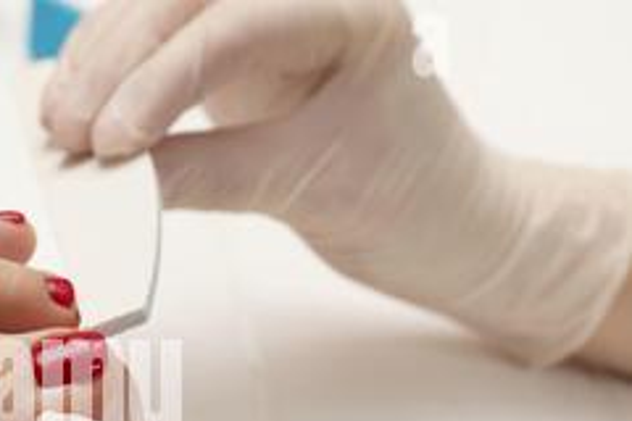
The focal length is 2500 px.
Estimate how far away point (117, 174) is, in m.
0.799
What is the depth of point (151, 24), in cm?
81.8
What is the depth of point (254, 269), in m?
0.900
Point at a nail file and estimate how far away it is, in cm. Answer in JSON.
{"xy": [98, 219], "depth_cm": 78.5}
